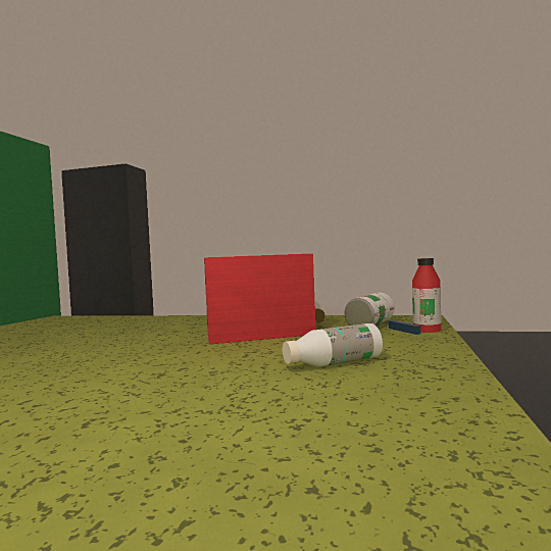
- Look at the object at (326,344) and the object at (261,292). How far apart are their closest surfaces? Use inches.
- Around 6.6in.
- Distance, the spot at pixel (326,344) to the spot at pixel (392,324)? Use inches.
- Around 12.1in.
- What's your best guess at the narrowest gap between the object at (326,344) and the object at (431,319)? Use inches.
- Around 7.8in.
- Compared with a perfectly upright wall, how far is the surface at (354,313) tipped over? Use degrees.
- Around 0°.
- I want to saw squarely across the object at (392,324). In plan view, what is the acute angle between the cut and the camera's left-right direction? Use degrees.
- Around 23°.
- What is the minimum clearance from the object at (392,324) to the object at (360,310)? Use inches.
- Around 0.6in.
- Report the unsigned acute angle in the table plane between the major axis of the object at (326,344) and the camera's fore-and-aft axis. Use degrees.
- Around 69°.
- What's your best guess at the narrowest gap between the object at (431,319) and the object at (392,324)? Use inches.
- Around 0.4in.
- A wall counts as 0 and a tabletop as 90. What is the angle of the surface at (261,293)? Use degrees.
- Around 0°.
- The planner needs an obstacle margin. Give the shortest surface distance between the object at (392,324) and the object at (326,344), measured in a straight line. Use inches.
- Around 6.8in.
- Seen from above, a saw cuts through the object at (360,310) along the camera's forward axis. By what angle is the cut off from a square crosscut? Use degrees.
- Around 53°.
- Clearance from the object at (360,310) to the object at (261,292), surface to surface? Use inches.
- Around 2.8in.
